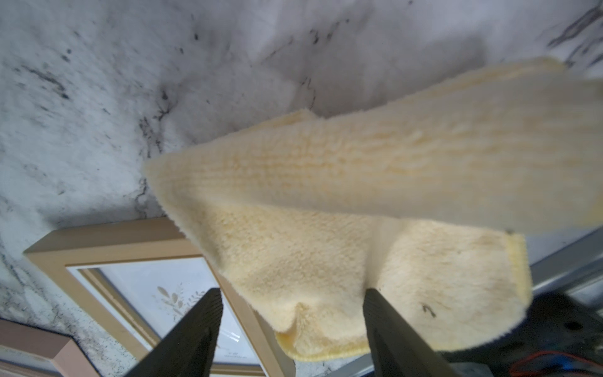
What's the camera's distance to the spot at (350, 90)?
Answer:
roughly 0.087 metres
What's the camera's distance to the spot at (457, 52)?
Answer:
roughly 0.077 metres
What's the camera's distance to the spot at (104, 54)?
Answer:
roughly 0.092 metres
